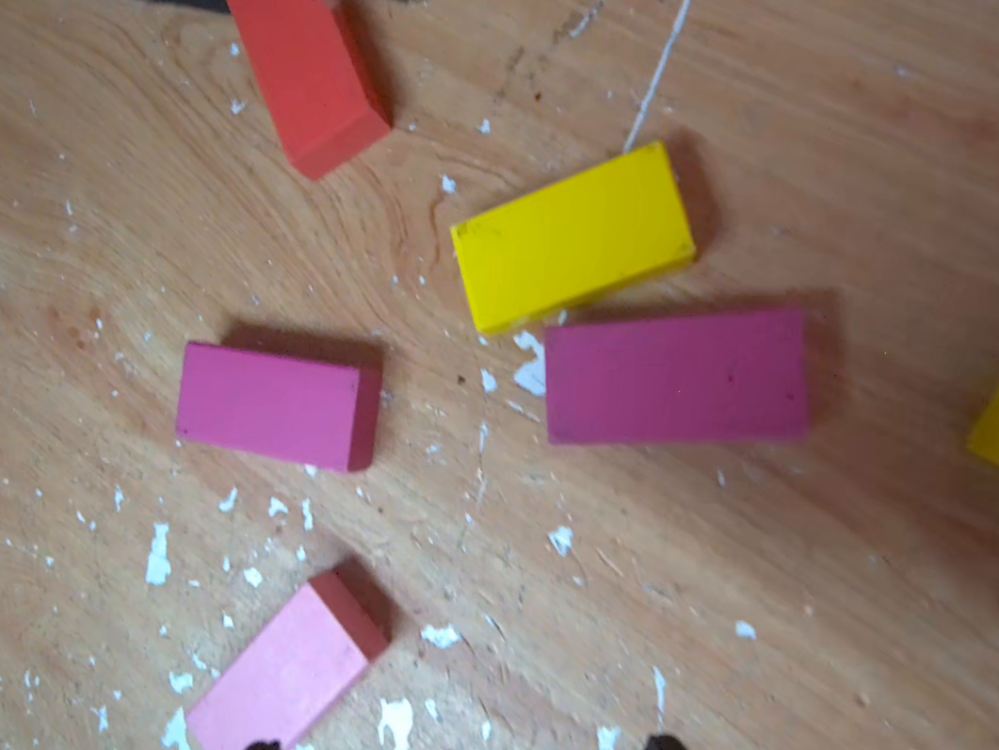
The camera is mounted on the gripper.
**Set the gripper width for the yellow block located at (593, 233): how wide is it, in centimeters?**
The span of the yellow block located at (593, 233) from edge to edge is 3.0 cm.

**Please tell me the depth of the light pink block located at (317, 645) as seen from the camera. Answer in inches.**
The light pink block located at (317, 645) has a depth from the camera of 7.3 in.

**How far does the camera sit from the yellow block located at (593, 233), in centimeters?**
The camera is separated from the yellow block located at (593, 233) by 16.3 cm.

